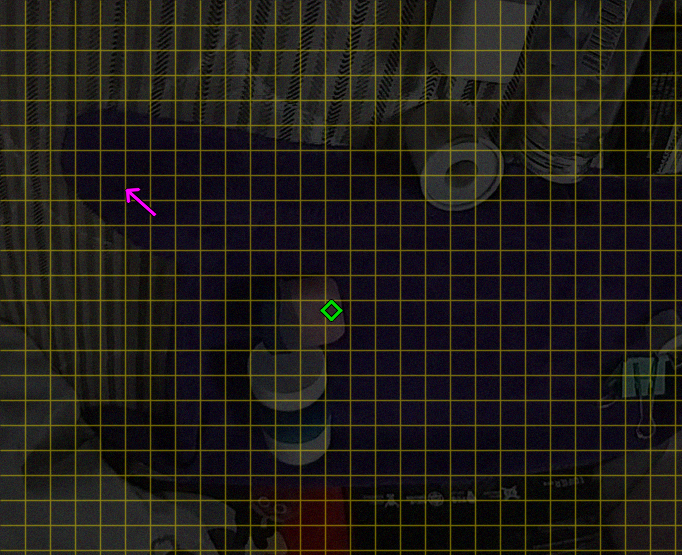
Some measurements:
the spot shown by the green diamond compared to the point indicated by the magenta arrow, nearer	The point indicated by the magenta arrow
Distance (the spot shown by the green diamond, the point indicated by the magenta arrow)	0.101 m
